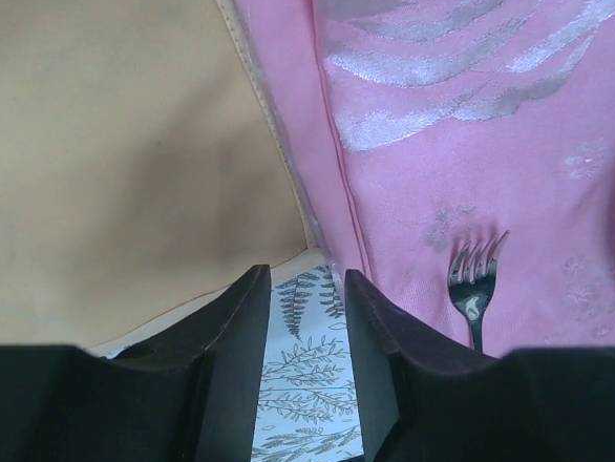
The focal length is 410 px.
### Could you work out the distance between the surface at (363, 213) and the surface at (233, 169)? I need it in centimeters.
That's roughly 4.9 centimeters.

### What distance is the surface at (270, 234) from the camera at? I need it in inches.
Maybe 6.4 inches.

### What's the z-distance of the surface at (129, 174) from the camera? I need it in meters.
0.141 meters.

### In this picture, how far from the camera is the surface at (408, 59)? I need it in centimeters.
I'd say 12.0 centimeters.

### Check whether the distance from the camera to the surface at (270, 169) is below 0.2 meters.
yes

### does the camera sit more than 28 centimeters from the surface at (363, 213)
no

